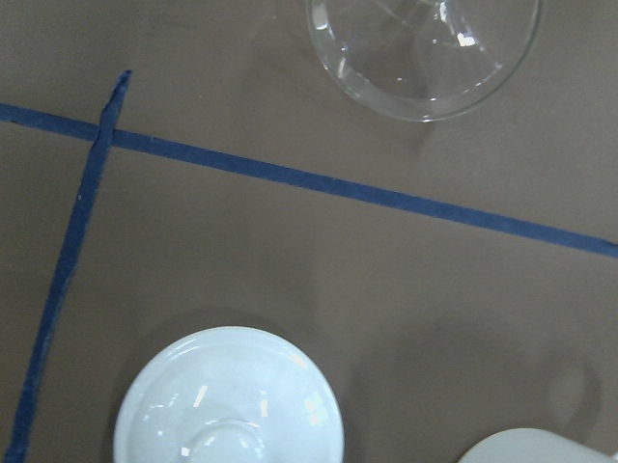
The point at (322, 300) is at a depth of 24.0 cm.
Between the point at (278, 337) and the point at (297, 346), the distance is 1.2 cm.
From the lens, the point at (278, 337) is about 23.5 cm away.
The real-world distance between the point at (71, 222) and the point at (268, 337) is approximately 11.8 cm.
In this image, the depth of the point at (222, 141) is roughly 24.1 cm.
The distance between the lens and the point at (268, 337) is 23.2 cm.
